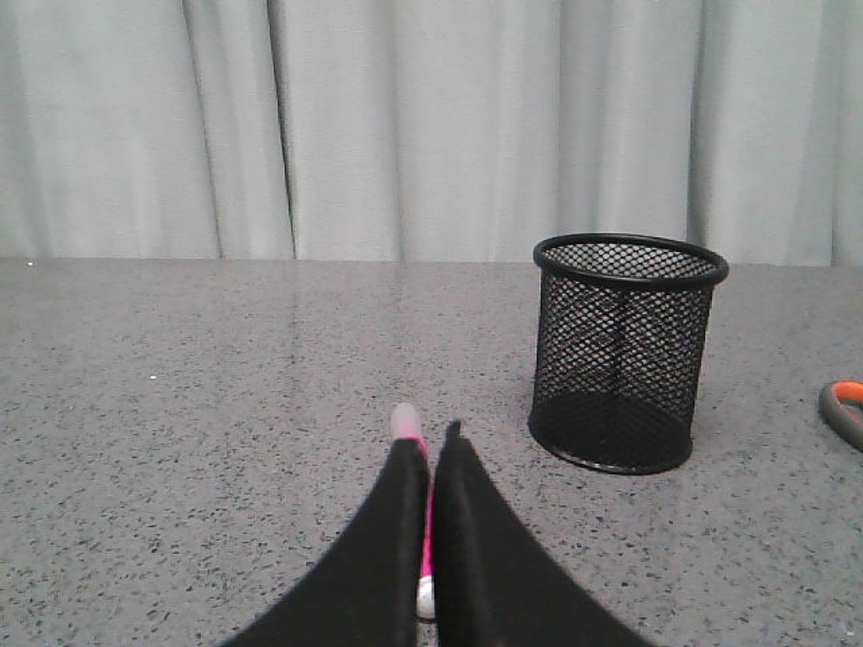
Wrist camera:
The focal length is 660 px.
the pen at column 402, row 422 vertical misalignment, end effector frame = 10.4 centimetres down
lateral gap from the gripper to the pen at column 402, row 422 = 1.2 centimetres to the left
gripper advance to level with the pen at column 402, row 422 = 19.3 centimetres
